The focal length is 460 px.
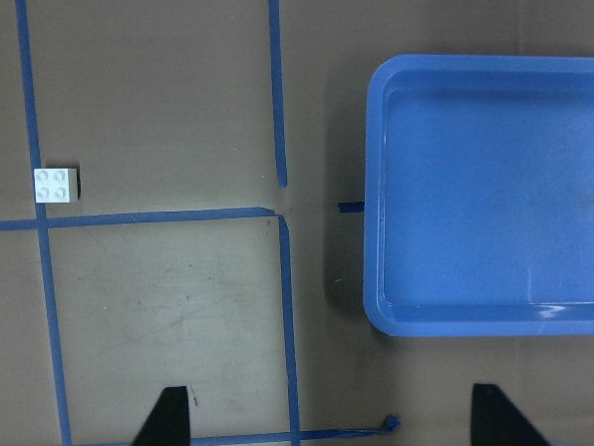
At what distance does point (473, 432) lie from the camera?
0.144 metres

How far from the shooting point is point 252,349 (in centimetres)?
48.1

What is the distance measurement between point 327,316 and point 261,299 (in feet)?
0.231

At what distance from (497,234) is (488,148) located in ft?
0.290

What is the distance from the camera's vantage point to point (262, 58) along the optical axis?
0.449m

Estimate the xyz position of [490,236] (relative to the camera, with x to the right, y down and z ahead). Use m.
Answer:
(0.198, 0.014, 0.470)

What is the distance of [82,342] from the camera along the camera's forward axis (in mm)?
477

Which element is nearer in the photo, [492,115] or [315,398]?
[492,115]

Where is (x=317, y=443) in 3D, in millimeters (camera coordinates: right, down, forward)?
(22, 236, 494)

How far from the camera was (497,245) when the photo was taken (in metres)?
0.471

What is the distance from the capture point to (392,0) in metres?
0.444

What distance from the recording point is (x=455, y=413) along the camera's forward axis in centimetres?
49.2

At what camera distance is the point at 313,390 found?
1.599 ft

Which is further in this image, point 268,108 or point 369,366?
point 369,366

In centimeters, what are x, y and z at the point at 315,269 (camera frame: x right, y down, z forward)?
(1.9, 4.8, 47.3)

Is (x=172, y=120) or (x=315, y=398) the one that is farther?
(x=315, y=398)

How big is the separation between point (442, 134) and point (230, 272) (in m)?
0.254

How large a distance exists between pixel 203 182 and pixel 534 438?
39.2cm

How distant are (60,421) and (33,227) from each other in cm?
20.6

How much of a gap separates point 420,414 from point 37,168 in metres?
0.469

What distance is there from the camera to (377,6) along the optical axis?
44.5 cm
